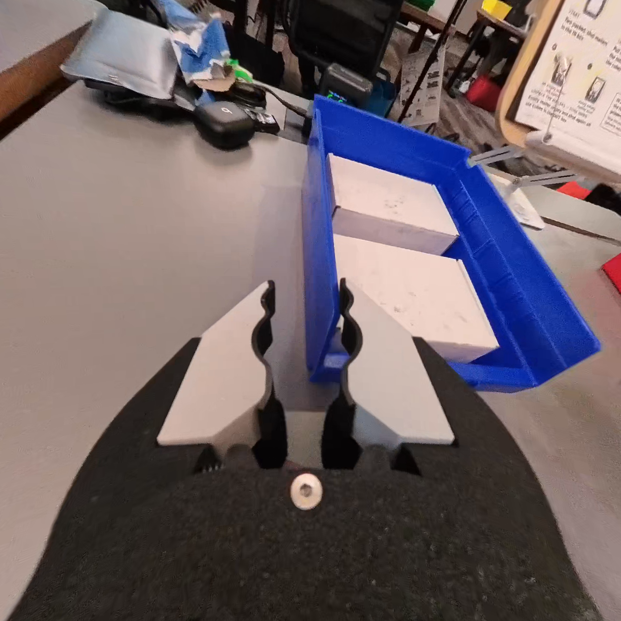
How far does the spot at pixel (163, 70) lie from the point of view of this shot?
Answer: roughly 35.3 cm
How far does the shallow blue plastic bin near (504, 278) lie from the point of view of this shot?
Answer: roughly 26.4 cm
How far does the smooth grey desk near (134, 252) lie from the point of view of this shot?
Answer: roughly 23.8 cm
